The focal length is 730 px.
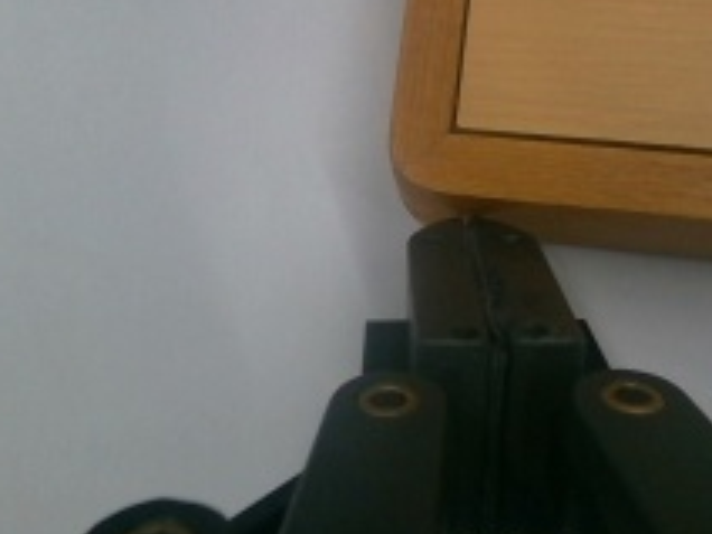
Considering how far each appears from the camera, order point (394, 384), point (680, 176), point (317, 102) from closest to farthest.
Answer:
point (394, 384) < point (680, 176) < point (317, 102)

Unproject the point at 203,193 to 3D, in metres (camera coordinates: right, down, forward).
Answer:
(-0.026, -0.013, 0.125)

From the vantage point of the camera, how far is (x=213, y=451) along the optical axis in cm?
11.6

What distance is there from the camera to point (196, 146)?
127mm

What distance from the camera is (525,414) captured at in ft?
0.244

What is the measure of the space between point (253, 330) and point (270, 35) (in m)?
0.052

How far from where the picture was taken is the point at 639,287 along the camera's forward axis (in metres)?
0.113

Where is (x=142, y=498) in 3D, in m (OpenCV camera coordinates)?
(-0.032, 0.035, 0.116)

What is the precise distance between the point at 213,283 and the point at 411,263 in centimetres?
4.4

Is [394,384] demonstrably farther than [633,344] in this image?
No

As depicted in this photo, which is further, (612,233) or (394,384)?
(612,233)

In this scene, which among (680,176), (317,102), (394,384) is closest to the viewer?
(394,384)

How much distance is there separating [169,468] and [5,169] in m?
0.060

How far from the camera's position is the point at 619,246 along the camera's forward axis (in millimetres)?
111

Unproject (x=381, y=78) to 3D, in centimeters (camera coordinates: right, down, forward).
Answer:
(0.5, -3.3, 12.5)

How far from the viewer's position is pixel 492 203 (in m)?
0.091

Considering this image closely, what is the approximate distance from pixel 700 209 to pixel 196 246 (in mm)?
78

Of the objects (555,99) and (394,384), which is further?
(555,99)

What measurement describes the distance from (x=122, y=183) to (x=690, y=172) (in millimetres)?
91

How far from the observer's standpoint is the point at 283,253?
0.396 feet

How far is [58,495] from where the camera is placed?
0.118 m

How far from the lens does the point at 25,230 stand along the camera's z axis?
0.418 ft
